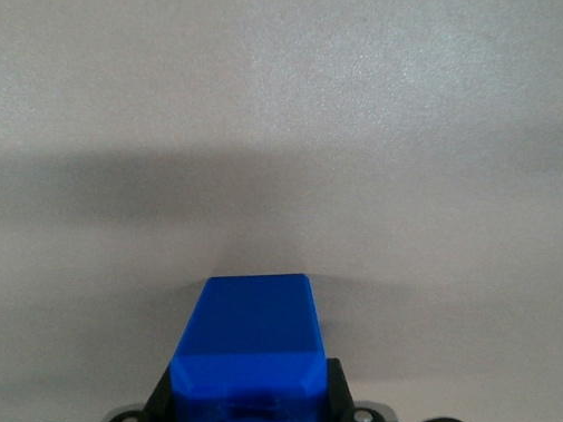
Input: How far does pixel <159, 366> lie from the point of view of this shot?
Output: 192 mm
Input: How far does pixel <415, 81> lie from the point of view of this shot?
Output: 171 mm
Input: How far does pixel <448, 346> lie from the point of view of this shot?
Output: 193 mm
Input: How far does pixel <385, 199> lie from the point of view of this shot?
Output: 180 mm
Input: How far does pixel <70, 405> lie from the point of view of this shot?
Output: 194 mm
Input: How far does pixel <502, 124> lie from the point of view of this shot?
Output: 175 mm
